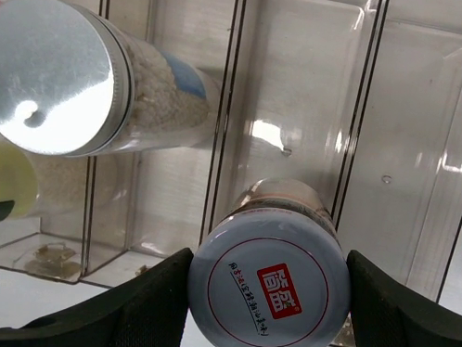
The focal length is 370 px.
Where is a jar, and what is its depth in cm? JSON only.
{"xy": [70, 86], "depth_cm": 13.0}
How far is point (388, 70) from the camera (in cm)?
26.5
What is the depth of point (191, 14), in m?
0.265
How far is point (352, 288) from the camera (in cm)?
13.1
